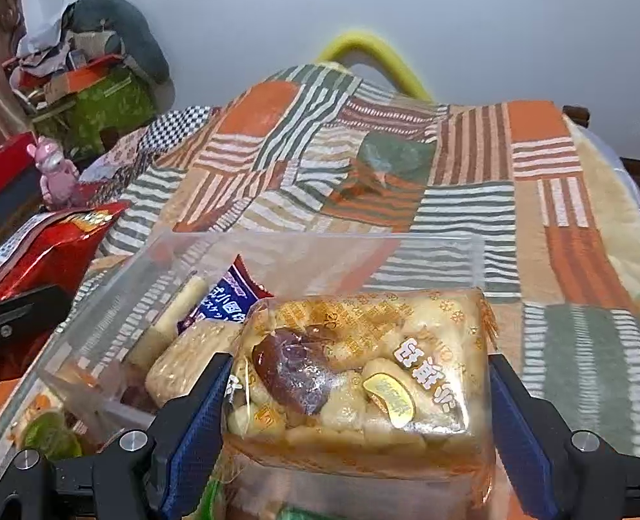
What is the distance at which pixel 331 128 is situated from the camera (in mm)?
620

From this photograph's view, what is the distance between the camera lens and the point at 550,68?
119.4 cm

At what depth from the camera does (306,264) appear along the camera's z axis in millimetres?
269

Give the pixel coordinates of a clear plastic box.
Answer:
(304, 255)

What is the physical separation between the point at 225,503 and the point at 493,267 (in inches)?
10.95

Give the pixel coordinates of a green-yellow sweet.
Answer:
(49,435)

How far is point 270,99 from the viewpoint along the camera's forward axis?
2.425 feet

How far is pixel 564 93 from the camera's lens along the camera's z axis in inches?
48.76

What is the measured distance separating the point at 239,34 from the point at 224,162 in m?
1.092

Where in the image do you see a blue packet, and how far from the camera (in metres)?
[233, 297], 0.255 metres

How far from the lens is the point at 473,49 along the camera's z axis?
4.088 feet

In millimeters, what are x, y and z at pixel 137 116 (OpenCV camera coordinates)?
(-826, -633, 1568)

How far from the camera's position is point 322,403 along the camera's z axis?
9.6 centimetres

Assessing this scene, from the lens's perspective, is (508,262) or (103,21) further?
(103,21)

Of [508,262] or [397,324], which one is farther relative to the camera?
[508,262]

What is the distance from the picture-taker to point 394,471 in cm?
9.0

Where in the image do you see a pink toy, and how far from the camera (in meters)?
(55, 171), 0.922 meters

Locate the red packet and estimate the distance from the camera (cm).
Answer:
[46, 255], 15.1 cm

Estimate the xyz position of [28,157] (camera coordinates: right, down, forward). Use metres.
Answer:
(-0.853, -0.294, 0.900)

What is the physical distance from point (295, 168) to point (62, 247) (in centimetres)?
42.9

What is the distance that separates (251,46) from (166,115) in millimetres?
623

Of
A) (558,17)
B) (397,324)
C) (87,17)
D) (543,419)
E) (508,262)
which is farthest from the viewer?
(87,17)
